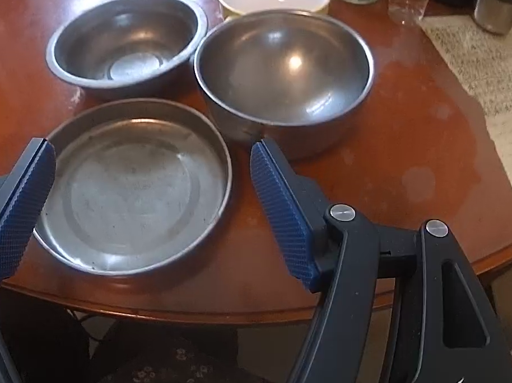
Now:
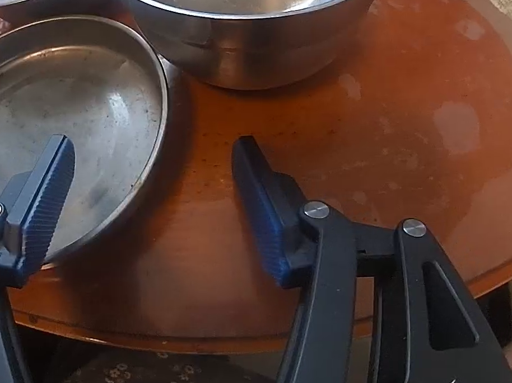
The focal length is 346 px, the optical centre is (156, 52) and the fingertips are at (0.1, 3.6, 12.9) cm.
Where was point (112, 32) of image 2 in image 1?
[183, 113]
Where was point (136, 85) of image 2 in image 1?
[202, 152]
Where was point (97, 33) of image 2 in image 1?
[169, 112]
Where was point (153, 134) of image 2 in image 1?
[218, 187]
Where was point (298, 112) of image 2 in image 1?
[312, 173]
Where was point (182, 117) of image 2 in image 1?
[234, 175]
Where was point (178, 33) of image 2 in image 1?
[238, 125]
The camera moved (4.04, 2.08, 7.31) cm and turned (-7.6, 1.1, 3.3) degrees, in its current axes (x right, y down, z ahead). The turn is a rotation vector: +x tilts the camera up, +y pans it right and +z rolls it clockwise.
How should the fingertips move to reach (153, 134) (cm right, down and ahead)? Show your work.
Same point in image 1: (218, 187)
Lens distortion: too large to triangulate
Depth ≈ 14.4 cm
Right of the camera = (x - centre x) · depth / focal length = (153 - 156) · 14.4 / 346 = -0.1 cm
Down from the camera = (y - centre y) · depth / focal length = (134 - 52) · 14.4 / 346 = 3.4 cm
Offset = (right, down, depth) - fingertips = (-0.1, 3.4, 14.4) - (0.1, 3.6, 12.9) = (-0.2, -0.2, 1.5) cm
Between the fingers? maybe
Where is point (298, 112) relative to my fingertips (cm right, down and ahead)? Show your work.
Same point in image 1: (312, 173)
Lens distortion: too large to triangulate
Depth ≈ 14.2 cm
Right of the camera ≈ 6.2 cm
Down from the camera ≈ 2.6 cm
Offset = (right, down, depth) - fingertips = (6.2, 2.6, 14.2) - (0.1, 3.6, 12.9) = (6.1, -1.0, 1.3) cm
Between the fingers? no
